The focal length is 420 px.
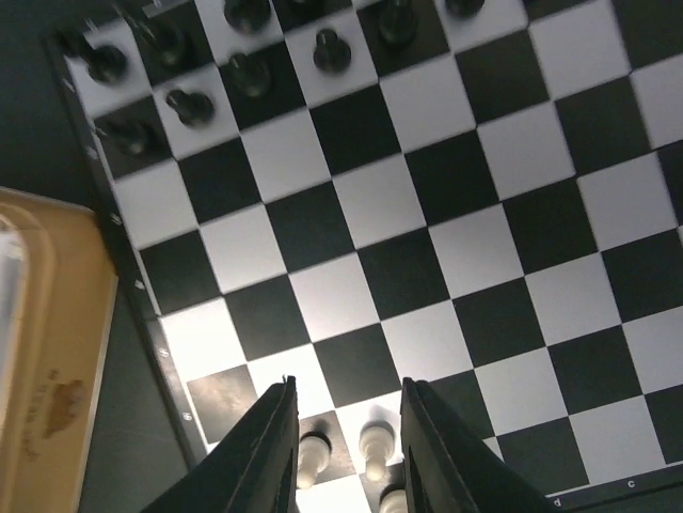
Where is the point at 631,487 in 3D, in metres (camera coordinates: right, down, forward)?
(0.125, 0.098, 0.176)

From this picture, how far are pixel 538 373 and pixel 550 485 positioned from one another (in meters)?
0.050

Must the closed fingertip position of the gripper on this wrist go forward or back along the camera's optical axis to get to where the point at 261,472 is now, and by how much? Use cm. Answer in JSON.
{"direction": "back", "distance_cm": 3.4}

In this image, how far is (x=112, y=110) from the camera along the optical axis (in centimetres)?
18.5

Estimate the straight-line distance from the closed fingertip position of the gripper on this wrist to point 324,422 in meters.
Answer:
0.100

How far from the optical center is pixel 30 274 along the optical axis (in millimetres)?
153

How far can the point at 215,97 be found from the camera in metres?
0.180

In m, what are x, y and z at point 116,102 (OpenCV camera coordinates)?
(-0.099, -0.069, 0.185)

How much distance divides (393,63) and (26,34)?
0.181m

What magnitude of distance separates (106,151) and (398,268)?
0.463 ft

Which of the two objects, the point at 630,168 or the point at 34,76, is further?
the point at 34,76

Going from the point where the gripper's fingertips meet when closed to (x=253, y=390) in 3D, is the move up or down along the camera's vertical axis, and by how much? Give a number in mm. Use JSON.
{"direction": "down", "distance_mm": 27}

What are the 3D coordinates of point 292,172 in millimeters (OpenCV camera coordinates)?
(-19, -36, 179)

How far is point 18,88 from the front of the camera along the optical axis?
0.205 meters

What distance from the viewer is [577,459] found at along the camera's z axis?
6.96 inches

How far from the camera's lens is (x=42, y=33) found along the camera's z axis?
0.663ft

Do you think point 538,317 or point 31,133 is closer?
point 538,317

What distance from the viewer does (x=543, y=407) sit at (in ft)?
0.579

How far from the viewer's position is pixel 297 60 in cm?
17.6

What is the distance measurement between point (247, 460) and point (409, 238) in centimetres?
13.0

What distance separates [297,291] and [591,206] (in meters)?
0.127

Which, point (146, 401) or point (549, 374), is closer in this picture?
point (549, 374)

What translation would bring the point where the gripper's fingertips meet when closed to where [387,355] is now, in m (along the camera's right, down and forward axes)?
(0.019, 0.009, 0.086)

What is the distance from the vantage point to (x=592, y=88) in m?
0.166

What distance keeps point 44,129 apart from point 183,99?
92 mm
